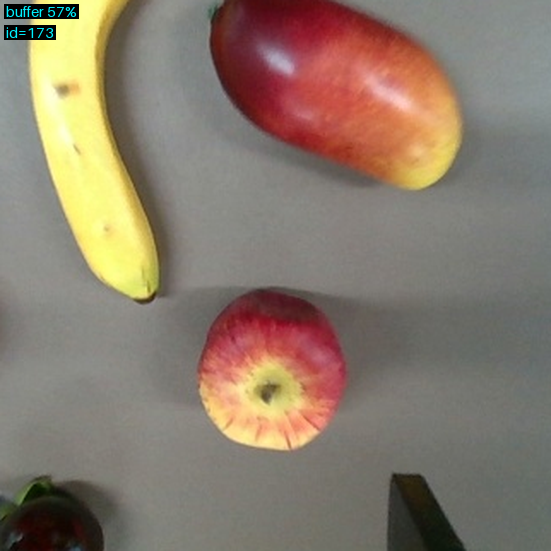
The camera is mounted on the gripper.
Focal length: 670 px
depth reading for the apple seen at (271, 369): 28.8 cm
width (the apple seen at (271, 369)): 6.5 cm
